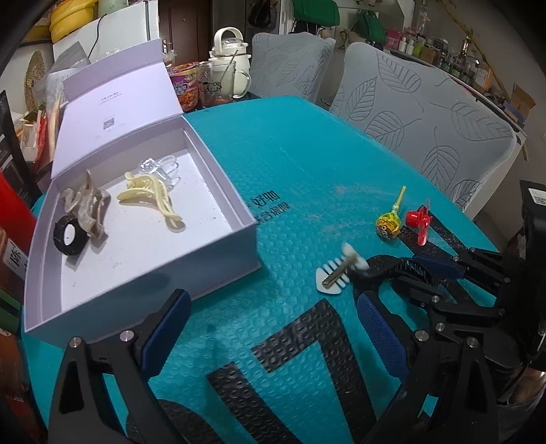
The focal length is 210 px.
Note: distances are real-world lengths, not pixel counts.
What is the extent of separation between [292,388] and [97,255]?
223 mm

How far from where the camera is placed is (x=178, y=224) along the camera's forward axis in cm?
19.3

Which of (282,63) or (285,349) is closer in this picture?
(285,349)

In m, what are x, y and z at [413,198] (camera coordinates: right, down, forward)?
(0.193, -0.045, 0.237)

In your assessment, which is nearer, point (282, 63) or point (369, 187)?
point (369, 187)

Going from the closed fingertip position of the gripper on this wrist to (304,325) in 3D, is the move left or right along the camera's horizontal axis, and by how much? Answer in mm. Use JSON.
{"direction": "right", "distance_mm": 24}

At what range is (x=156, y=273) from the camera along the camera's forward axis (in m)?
0.108

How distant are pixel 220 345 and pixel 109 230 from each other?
176 mm

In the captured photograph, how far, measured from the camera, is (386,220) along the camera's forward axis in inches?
7.29

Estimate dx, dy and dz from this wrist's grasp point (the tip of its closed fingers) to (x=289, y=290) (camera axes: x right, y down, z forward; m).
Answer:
(0.014, 0.013, 0.032)

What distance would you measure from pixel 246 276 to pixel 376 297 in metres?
0.103

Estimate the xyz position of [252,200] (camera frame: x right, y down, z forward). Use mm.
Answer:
(-21, -32, 219)

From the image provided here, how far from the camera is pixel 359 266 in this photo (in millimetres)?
174

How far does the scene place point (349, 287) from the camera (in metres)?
0.164

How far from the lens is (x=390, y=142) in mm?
378

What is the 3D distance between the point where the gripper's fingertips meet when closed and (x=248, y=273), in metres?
0.042

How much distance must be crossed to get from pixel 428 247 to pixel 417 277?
0.067 m

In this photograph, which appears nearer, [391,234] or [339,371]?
[339,371]

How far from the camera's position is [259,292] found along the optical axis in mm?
160

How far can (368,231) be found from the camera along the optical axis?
20.2cm

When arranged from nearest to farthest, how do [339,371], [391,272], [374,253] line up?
[339,371] → [391,272] → [374,253]

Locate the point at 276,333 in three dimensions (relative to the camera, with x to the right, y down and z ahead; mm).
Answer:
(3, 75, 141)

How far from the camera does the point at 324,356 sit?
0.131 metres

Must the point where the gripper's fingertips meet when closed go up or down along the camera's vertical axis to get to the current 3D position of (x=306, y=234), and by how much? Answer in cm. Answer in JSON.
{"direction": "up", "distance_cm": 3.1}

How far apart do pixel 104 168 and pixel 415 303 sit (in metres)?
0.389

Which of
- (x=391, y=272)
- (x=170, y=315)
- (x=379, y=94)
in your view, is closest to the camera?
(x=170, y=315)

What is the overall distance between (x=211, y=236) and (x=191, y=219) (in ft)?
0.105
